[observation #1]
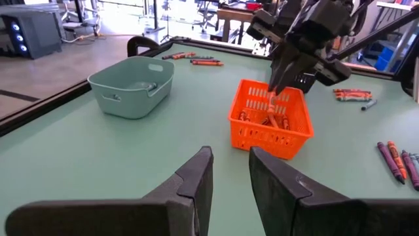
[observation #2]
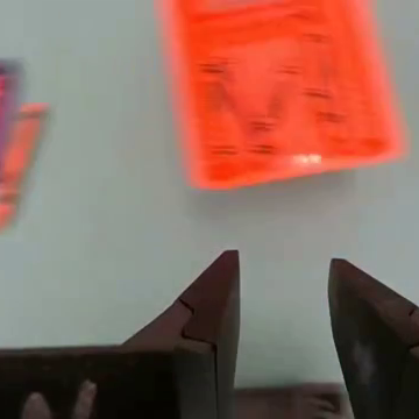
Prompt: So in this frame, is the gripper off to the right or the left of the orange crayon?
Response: right

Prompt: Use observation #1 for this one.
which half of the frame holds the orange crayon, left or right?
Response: right

